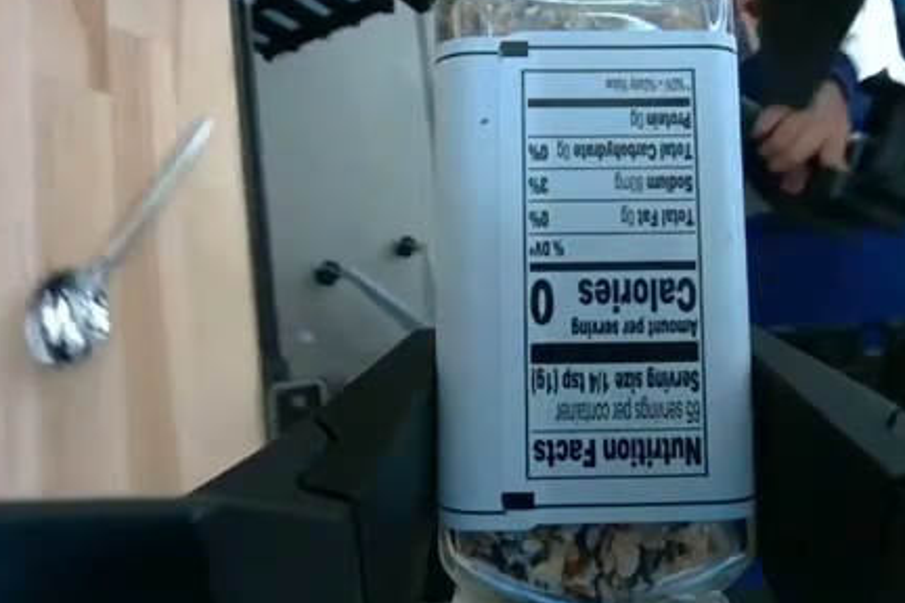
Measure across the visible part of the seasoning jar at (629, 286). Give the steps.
True span ≈ 3.9 cm
Edge pixels: (438, 289), (744, 285)
Apparent span = √((744 − 438)² + (289 − 285)²) = 306 px
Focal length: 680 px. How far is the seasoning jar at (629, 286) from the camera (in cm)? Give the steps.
Depth = focal length × true span ÷ apparent span = 680 × 3.9 ÷ 306 = 8.7 cm
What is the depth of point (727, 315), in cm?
8.6
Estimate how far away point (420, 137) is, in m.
2.394
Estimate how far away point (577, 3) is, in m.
0.090
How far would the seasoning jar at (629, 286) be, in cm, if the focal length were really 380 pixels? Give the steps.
Depth = focal length × true span ÷ apparent span = 380 × 3.9 ÷ 306 = 4.8 cm
